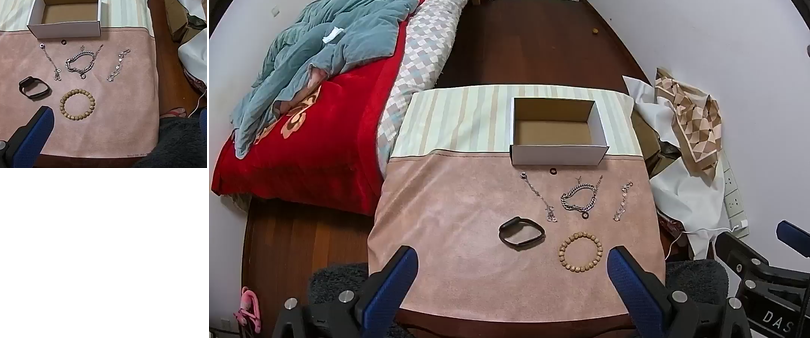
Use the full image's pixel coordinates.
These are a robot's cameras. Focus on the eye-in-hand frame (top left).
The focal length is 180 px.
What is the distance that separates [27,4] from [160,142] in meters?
0.528

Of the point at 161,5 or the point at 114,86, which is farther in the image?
the point at 161,5

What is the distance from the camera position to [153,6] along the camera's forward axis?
3.215ft

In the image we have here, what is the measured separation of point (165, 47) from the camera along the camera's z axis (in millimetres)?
906

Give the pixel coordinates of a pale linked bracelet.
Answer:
[118,65]

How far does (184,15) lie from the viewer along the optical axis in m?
0.723

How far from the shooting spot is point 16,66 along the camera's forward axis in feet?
1.414

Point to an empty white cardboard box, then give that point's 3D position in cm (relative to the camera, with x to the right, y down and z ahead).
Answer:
[65, 31], at (-9.6, -12.7, 41.4)

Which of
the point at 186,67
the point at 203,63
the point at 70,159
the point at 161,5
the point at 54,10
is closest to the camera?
the point at 70,159

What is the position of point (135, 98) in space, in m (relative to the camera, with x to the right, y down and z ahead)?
(0.074, 0.034, 0.398)

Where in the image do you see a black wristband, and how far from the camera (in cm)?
(34, 88), 41.4 cm

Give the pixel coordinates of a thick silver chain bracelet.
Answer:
(81, 62)

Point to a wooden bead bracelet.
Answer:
(77, 105)

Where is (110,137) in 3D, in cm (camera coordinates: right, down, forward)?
(1.2, 11.9, 37.9)

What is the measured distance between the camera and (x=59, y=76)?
1.373 ft

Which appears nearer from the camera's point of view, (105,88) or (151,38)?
(105,88)

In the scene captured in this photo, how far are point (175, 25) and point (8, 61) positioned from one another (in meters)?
0.762

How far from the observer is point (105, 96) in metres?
0.403

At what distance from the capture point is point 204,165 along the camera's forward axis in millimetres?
260

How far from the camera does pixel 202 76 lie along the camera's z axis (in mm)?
673

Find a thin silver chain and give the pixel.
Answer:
(50, 61)

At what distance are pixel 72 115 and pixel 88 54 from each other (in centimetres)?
15.5

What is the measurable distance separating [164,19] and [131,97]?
2.468ft
